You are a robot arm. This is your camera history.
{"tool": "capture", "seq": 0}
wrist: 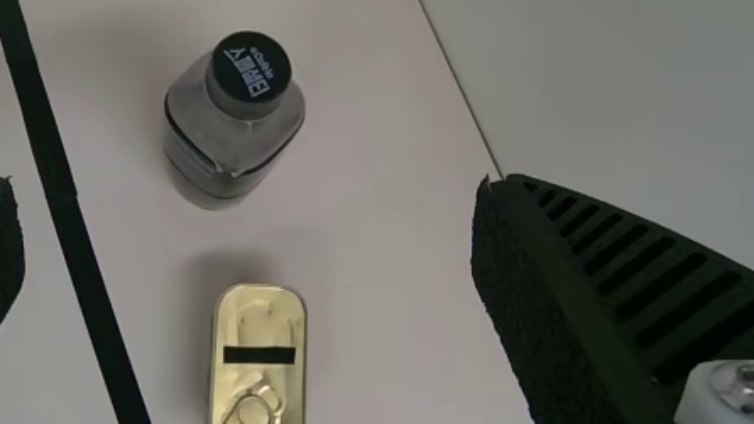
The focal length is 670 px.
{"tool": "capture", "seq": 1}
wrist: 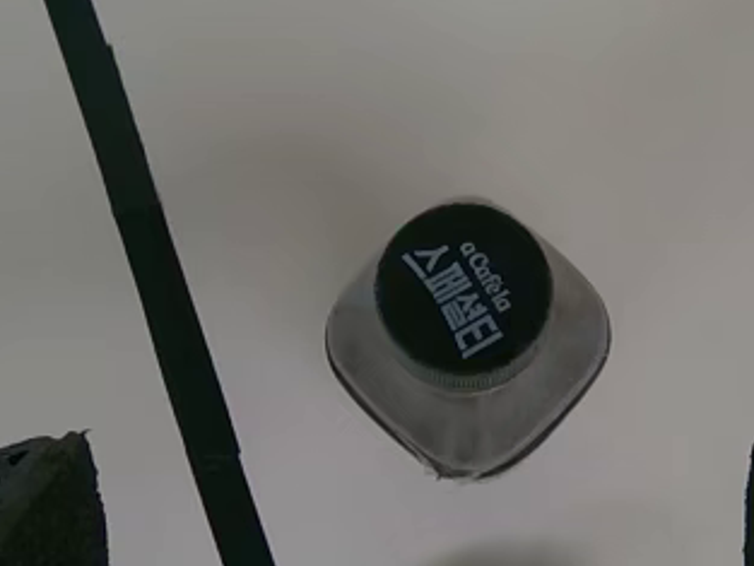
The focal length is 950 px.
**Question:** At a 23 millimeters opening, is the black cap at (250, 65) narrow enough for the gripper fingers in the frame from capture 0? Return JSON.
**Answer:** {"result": false}

